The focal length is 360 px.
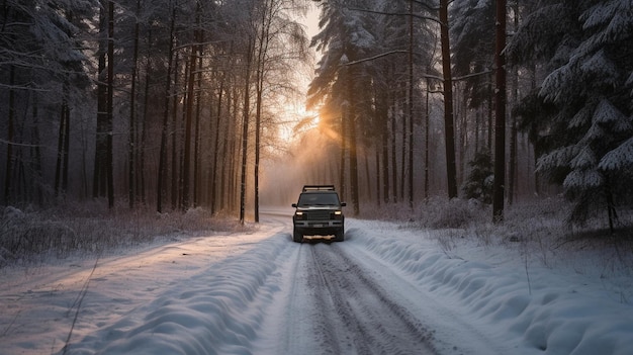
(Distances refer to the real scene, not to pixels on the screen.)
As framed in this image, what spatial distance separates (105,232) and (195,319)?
8319 millimetres

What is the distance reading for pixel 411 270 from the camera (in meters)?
7.65

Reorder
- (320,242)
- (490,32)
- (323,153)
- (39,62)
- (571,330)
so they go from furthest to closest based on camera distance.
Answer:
(323,153) > (490,32) > (320,242) > (39,62) > (571,330)

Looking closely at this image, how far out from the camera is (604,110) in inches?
218

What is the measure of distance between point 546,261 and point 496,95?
18.1ft

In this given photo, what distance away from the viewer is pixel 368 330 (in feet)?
14.4

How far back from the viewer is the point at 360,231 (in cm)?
1465

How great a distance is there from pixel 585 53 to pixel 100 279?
853 cm

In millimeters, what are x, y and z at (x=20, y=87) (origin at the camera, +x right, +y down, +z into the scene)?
(-5415, -1648, 6535)

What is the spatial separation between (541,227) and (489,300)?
185 inches

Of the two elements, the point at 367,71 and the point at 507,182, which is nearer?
the point at 367,71

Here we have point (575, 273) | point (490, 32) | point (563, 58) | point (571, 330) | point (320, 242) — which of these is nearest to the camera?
point (571, 330)

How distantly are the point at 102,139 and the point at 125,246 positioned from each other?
1321cm

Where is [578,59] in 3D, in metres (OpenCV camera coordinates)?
(4.31, -1.94, 5.87)

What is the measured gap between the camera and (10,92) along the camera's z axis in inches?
667

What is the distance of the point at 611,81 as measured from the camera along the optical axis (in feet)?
18.1

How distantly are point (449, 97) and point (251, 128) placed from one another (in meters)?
13.7

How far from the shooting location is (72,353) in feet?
10.2

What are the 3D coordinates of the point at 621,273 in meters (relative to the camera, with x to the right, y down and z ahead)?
(4.15, 1.31, 4.86)

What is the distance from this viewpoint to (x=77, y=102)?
16938 mm

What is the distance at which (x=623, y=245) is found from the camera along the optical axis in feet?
18.8

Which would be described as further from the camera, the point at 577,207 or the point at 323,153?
the point at 323,153

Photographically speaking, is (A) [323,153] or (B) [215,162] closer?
(B) [215,162]
